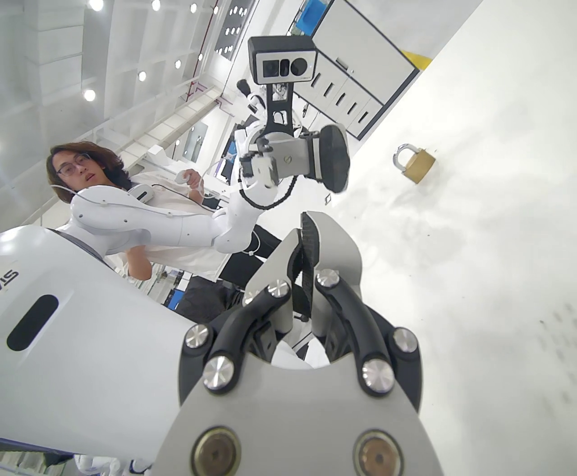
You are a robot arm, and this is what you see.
the depth at the spot at 113,15?
about 2.77 m

What's the 3D distance the spot at 415,86 to the spot at 275,28?
about 6.28 m

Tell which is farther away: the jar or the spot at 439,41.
I can't find the jar in this picture.

Give a pixel on a brass padlock, and its distance along the optical axis in m.
415,164, 0.32 m

